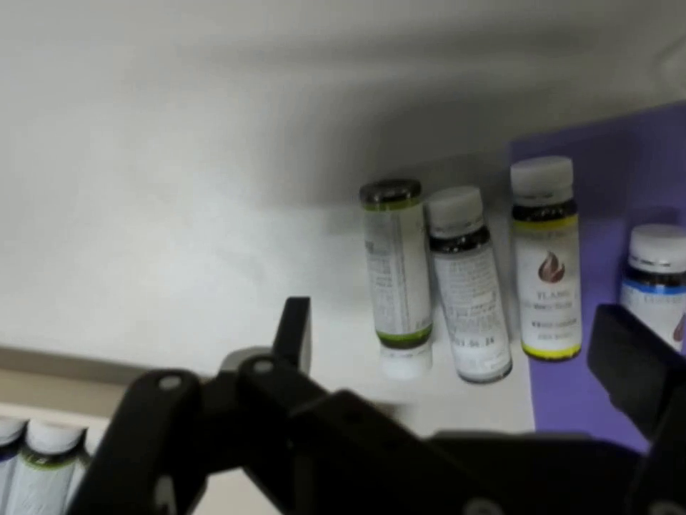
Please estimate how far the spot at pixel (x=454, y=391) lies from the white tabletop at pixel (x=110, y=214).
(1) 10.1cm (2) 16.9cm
2
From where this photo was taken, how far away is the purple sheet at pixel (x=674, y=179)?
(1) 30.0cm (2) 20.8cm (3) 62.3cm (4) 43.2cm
2
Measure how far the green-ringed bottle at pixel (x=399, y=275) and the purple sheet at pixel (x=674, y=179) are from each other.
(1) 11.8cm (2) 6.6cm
1
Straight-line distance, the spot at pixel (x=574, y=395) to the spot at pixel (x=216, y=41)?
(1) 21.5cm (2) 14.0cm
1
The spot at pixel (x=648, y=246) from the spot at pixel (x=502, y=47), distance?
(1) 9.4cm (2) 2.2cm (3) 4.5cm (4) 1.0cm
1
